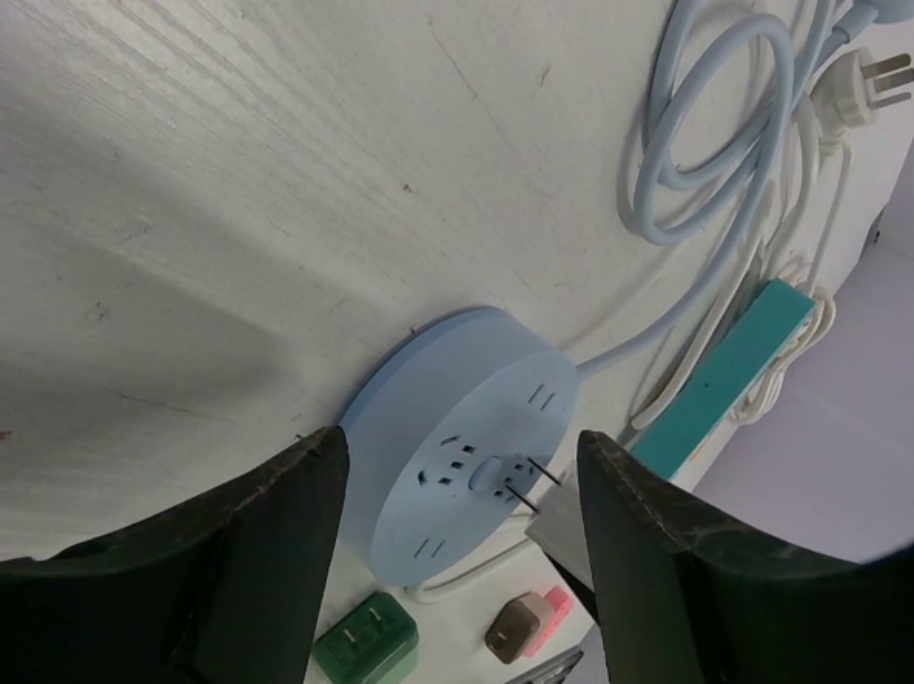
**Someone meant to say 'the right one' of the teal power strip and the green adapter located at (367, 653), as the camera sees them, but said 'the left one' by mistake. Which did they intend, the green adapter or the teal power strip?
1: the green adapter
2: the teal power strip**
2: the teal power strip

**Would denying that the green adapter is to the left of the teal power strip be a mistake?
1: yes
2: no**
1: yes

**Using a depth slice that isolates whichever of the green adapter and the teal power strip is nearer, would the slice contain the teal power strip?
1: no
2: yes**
1: no

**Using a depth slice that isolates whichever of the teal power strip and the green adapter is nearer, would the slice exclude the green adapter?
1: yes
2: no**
2: no

